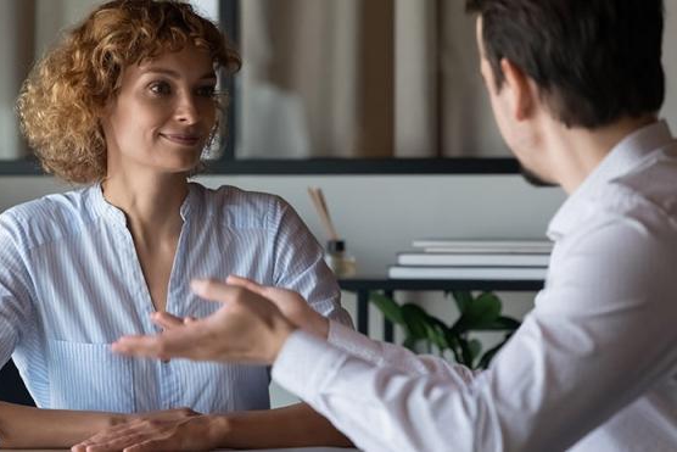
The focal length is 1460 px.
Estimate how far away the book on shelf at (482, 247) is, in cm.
396.1
